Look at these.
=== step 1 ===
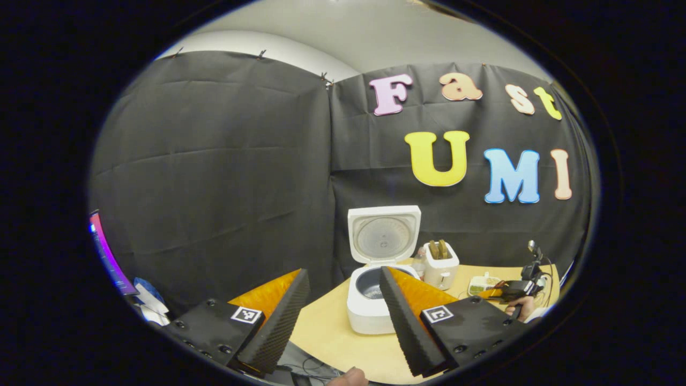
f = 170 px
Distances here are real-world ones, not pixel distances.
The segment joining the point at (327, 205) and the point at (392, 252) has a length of 653 mm.
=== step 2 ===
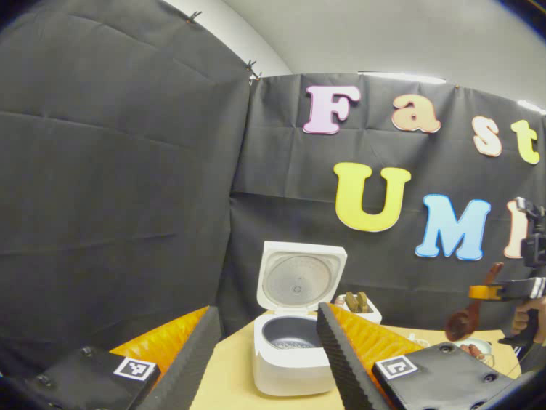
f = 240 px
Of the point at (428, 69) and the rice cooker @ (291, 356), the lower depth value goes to the rice cooker @ (291, 356).
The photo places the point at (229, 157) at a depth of 1207 mm.
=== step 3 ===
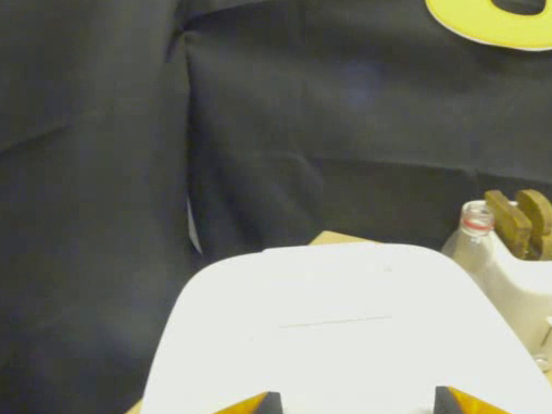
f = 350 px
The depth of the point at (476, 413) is 95 mm.
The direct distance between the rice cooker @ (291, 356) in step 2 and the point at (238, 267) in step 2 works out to 820 mm.
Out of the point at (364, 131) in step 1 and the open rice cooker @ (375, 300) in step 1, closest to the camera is the open rice cooker @ (375, 300) in step 1.
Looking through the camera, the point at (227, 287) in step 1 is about 586 mm away.
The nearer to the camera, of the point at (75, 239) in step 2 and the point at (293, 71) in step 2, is the point at (75, 239) in step 2.
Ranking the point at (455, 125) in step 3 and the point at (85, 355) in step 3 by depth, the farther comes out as the point at (85, 355) in step 3.
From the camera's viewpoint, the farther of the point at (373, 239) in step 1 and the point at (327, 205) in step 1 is the point at (327, 205) in step 1.
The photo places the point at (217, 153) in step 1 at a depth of 589 mm.
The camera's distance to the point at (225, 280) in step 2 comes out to 1212 mm.
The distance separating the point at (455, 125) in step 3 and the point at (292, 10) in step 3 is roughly 439 mm.
